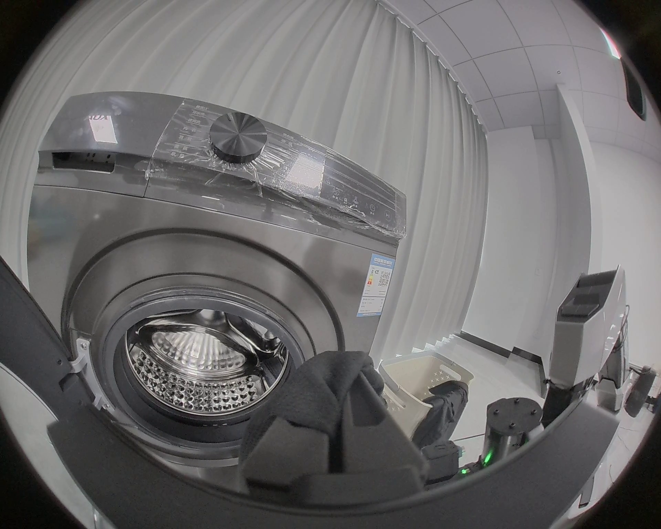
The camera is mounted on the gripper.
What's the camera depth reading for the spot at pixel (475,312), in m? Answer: 1.778 meters
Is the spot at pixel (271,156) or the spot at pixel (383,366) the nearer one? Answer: the spot at pixel (271,156)
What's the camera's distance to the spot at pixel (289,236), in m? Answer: 0.209 meters
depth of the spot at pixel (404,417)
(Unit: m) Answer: 0.416 meters
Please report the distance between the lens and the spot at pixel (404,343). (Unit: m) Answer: 1.193 meters
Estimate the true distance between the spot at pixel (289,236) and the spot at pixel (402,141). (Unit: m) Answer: 1.003 meters
